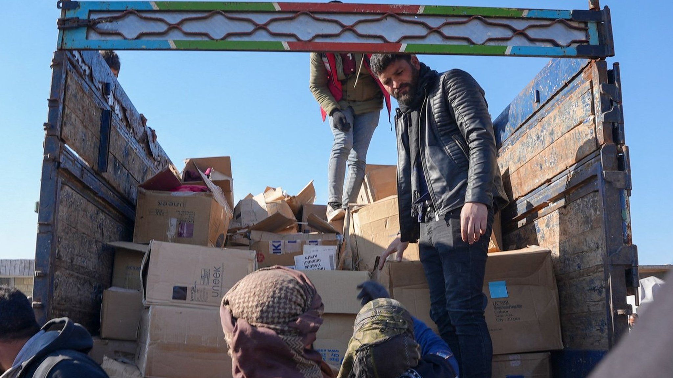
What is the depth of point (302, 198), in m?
4.754
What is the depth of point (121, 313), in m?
3.037
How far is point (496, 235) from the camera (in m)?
3.768
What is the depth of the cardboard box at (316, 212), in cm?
457.4
